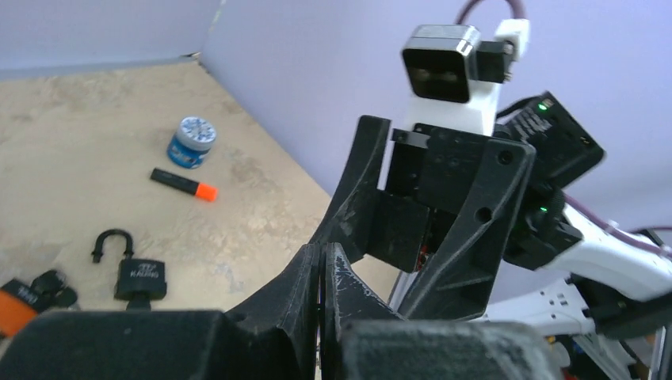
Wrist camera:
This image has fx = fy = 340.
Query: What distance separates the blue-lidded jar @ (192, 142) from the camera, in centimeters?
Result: 56.2
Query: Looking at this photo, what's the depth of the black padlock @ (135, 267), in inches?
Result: 16.8
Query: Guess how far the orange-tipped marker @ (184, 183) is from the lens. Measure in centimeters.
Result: 56.5
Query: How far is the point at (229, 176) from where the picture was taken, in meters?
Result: 0.657
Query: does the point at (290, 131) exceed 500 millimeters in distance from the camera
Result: Yes.
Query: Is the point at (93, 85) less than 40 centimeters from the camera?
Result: No.
